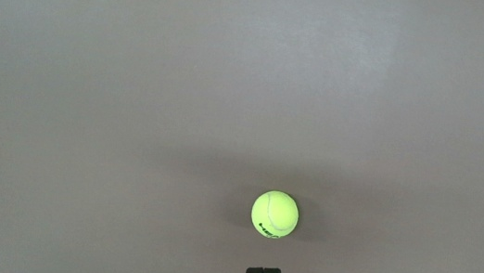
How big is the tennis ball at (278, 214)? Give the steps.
Actual size ≈ 6.6 cm
Edge pixels: (250, 214), (299, 214)
Apparent size = 299 − 250 = 49 px
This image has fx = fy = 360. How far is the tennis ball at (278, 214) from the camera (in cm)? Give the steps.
Distance = focal length × actual size ÷ apparent size = 360 × 6.6 ÷ 49 = 48.5 cm
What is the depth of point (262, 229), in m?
0.49
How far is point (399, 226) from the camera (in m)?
0.54
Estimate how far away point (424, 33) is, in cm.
48.7
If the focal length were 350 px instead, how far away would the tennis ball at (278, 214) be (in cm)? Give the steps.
Distance = focal length × actual size ÷ apparent size = 350 × 6.6 ÷ 49 = 47.1 cm
